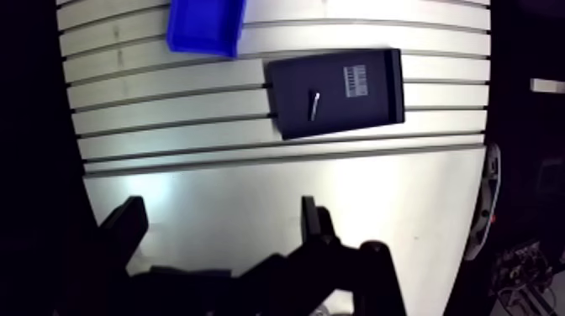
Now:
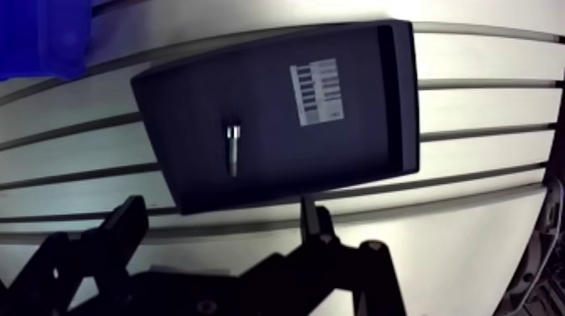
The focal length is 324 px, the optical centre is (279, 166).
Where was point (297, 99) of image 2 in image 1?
[346, 83]
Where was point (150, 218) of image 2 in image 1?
[253, 149]
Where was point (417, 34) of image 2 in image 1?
[403, 55]
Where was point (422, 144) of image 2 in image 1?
[406, 112]
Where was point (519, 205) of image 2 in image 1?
[468, 155]
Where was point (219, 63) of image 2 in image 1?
[310, 62]
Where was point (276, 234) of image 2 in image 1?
[328, 159]
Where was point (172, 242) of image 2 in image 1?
[266, 164]
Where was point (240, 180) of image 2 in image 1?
[314, 122]
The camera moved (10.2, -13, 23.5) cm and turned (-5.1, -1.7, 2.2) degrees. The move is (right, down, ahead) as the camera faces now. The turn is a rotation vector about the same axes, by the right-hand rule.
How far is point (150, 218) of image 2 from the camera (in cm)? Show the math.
Match in image 1: (253, 149)
Lens distortion: too large to triangulate
Estimated depth: about 31.1 cm
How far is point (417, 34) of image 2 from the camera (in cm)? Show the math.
Match in image 1: (403, 55)
Lens distortion: too large to triangulate
Estimated depth: about 23.0 cm
